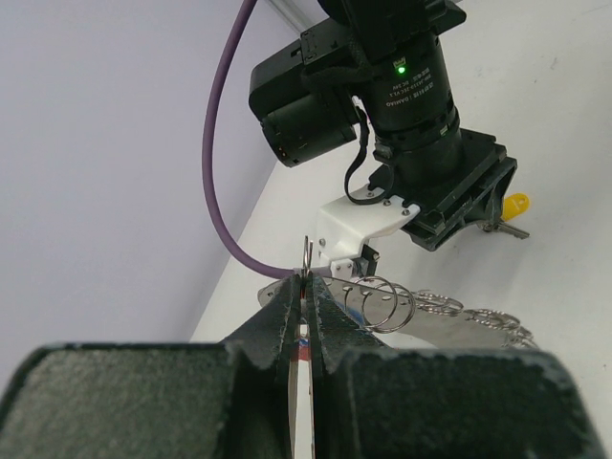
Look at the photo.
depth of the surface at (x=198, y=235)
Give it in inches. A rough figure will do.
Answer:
30in
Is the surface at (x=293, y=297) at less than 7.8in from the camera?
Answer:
yes
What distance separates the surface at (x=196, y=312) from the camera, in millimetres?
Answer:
764mm
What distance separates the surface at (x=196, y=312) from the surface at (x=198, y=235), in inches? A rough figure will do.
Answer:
6in
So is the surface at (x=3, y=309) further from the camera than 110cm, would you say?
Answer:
no
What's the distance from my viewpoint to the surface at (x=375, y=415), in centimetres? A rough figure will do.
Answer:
3cm
